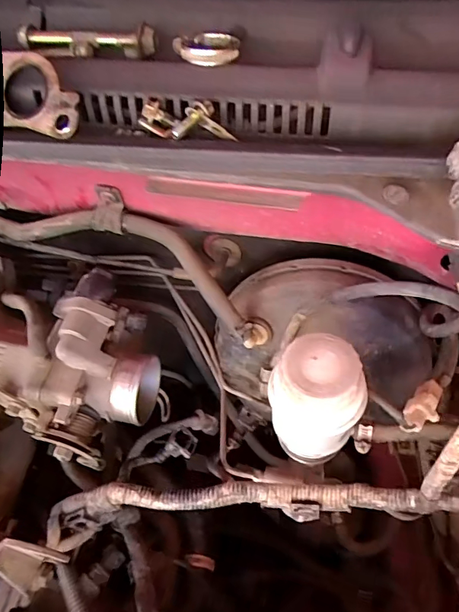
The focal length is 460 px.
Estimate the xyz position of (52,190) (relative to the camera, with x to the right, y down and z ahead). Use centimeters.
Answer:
(-16.1, -10.5, 41.4)

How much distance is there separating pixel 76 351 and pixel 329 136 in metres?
0.25

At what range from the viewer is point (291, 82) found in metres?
0.31

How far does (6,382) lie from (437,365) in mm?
376

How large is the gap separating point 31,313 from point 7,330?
0.168 feet

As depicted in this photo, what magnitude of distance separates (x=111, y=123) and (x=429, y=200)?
227mm

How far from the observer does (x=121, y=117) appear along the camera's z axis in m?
0.33

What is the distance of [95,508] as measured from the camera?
0.33m

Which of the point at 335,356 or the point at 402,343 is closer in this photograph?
the point at 335,356

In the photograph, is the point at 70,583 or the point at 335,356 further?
the point at 70,583

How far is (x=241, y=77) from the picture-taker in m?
0.32

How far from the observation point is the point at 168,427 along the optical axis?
45.5 cm

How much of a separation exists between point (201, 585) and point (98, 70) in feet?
1.38

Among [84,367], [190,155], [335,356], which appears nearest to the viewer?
[335,356]

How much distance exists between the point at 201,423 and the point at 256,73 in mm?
323

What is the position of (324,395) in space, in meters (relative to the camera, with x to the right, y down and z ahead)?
(0.055, 0.052, 0.265)

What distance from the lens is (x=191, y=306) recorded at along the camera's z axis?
462 millimetres

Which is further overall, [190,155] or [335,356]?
[190,155]

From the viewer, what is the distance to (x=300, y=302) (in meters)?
0.38

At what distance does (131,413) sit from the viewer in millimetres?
373

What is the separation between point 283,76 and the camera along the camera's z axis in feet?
1.03

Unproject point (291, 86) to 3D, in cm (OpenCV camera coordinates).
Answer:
(4.2, -14.9, 30.9)

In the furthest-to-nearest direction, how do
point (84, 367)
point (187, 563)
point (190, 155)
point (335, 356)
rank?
point (187, 563)
point (84, 367)
point (190, 155)
point (335, 356)
